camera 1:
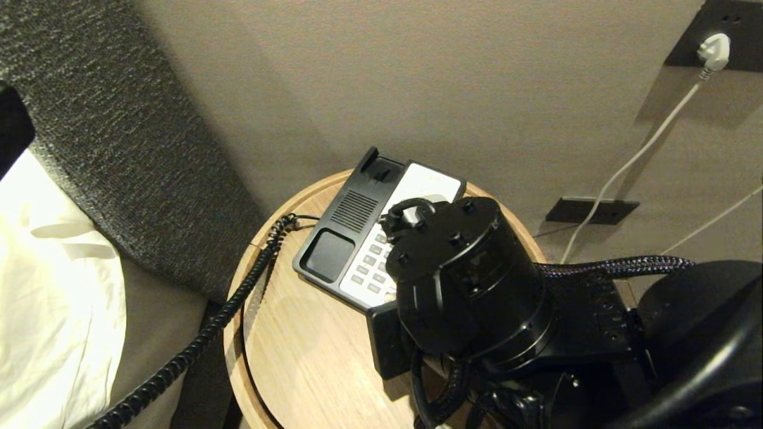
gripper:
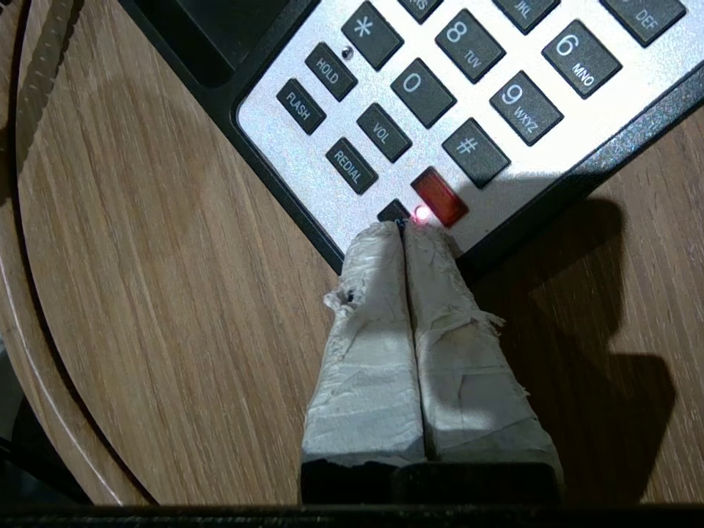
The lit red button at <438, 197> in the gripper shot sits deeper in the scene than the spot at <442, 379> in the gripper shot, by 41 millimeters.
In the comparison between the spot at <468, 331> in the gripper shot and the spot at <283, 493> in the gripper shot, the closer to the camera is the spot at <468, 331> in the gripper shot.
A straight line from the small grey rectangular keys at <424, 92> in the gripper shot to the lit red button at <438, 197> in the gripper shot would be 26 millimeters long.
